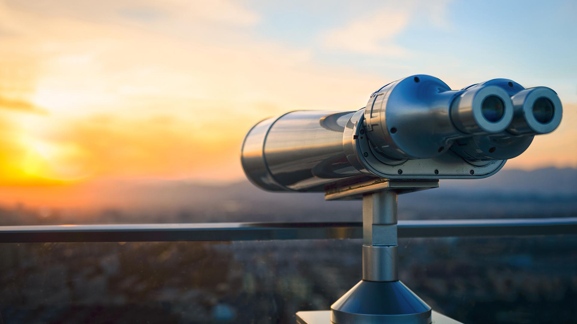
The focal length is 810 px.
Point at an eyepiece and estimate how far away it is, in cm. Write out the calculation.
Location: (482, 110)
Opposite edges: (450, 115), (512, 106)
Size in the image = √((512 − 450)² + (115 − 106)²) = 63 px
Actual size ≈ 8.0 cm
Distance = focal length × actual size / size in the image = 810 × 8.0 / 63 = 102.9 cm
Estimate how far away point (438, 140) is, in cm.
110.3
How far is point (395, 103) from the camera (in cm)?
109.0
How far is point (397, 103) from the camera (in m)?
1.090
